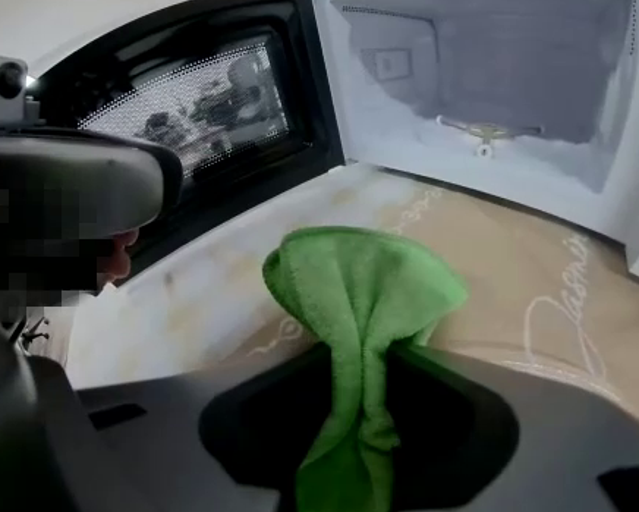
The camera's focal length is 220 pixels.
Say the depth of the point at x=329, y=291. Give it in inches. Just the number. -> 4.1
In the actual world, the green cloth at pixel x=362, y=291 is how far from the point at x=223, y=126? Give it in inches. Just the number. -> 9.1
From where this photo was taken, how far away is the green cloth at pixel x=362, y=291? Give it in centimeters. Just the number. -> 10.4
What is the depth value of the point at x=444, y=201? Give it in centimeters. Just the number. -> 20.4
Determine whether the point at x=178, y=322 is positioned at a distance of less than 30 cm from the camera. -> Yes
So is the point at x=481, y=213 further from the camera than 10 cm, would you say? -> Yes
